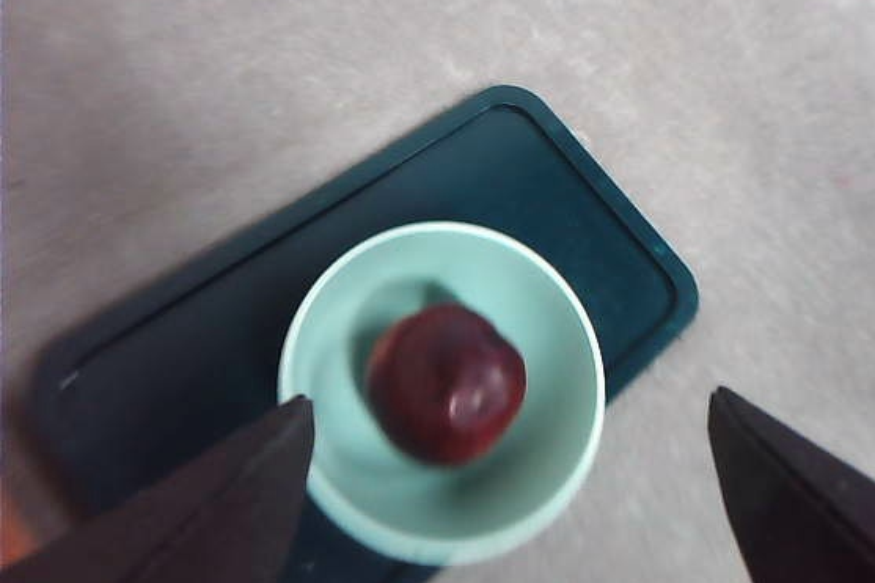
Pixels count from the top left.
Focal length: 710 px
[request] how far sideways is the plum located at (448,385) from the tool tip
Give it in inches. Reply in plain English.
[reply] Centering the tool tip on the plum located at (448,385) calls for a sideways translation of 1.0 in to the left.
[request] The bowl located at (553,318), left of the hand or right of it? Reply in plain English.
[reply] The lateral correction needed for the bowl located at (553,318) is to the right.
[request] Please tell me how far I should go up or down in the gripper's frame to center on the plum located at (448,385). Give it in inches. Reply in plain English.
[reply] For the arm to point straight at the plum located at (448,385), its up/down shift in the end effector's frame is 2.8 in down.
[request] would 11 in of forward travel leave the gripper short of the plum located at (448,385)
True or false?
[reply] False.
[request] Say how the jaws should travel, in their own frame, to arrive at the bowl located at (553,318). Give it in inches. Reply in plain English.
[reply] In the tool frame, the offset from the fingertips to the bowl located at (553,318) is 0.6 in to the right, 2.6 in down and 6.5 in forward.
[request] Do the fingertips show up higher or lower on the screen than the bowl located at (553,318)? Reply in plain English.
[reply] In the photo, the fingertips appear lower than the bowl located at (553,318).
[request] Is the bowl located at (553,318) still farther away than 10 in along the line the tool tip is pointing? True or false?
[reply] False.
